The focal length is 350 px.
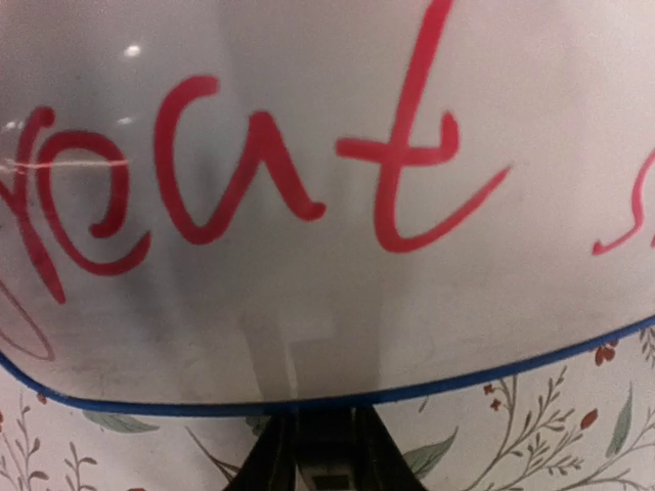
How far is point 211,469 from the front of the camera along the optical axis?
9.2cm

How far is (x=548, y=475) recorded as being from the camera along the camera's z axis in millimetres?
91

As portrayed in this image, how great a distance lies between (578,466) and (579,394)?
33 millimetres

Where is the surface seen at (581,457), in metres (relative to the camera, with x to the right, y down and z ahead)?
(0.100, 0.084, 0.091)

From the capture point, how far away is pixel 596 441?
3.62 inches

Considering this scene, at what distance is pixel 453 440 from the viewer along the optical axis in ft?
0.308

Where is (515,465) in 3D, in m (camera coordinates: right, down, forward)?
(0.067, 0.079, 0.092)

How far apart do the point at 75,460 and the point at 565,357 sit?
18.3 centimetres

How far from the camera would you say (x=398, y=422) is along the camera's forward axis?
0.311 feet

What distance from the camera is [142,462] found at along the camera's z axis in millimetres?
91

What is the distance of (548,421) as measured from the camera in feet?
0.308

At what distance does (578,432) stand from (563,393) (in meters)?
0.021

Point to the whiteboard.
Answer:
(328, 307)

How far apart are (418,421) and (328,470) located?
0.117 feet

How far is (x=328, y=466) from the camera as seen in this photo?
0.236ft
